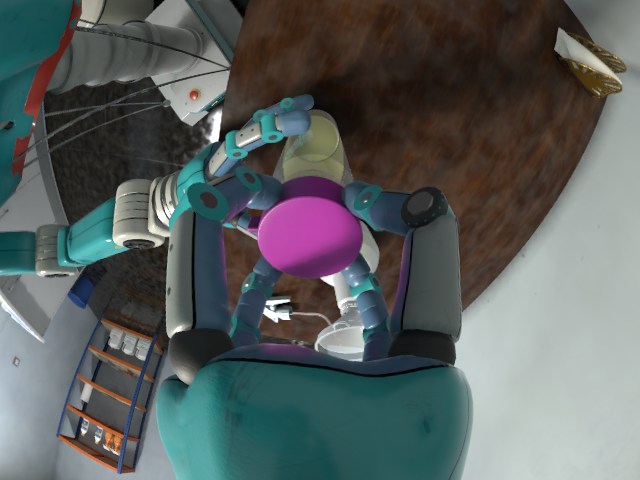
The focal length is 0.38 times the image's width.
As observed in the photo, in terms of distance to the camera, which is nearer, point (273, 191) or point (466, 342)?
point (273, 191)

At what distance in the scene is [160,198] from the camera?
0.635 feet

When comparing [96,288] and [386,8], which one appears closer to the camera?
[386,8]

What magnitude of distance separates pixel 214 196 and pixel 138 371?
3.15m

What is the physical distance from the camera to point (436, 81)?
248 mm

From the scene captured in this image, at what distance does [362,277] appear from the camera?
0.422ft

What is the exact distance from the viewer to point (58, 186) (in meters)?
1.04

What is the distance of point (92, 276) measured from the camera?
1.68m

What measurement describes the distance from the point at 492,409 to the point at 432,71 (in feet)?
2.29

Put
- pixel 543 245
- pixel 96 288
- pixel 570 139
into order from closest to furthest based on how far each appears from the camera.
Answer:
pixel 570 139
pixel 543 245
pixel 96 288

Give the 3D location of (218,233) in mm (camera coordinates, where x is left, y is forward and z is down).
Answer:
(28, 63, -2)

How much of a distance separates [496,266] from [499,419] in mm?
380

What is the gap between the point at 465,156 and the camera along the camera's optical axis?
31.5 cm

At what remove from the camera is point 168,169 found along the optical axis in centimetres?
107.7

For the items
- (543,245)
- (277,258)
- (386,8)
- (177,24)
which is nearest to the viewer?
(277,258)

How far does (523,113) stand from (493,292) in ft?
1.45

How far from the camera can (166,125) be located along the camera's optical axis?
36.43 inches

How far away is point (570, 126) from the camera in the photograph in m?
0.24

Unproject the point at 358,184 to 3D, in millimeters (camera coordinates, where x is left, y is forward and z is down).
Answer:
(-17, 103, -24)

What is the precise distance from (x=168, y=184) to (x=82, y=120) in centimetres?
153.2

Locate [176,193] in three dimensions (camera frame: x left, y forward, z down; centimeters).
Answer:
(13.2, 19.4, -4.3)

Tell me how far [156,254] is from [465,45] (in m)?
1.89

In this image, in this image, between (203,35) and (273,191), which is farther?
(203,35)
